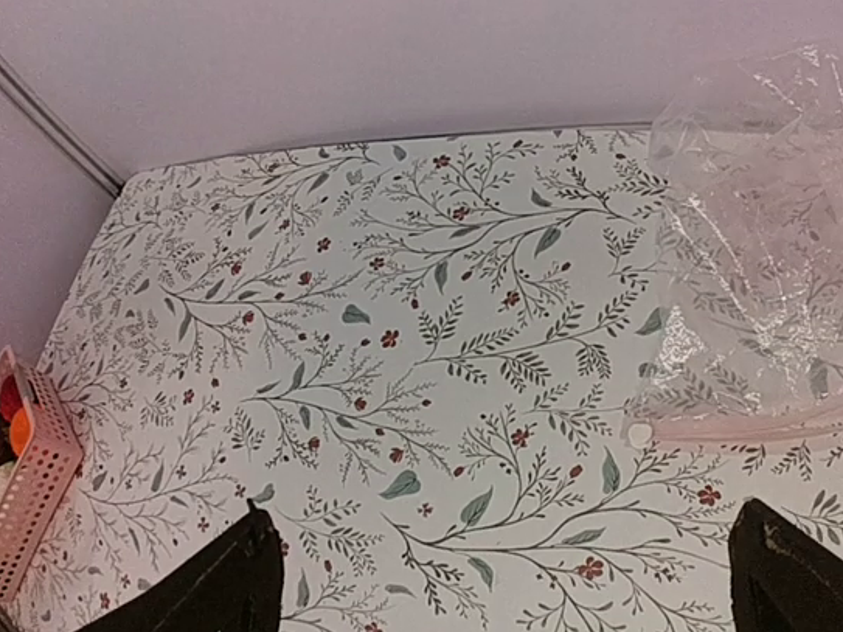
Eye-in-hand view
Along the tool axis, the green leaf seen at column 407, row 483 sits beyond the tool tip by 8.0 inches.
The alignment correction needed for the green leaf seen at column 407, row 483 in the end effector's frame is 2.7 inches left and 8.3 inches down.
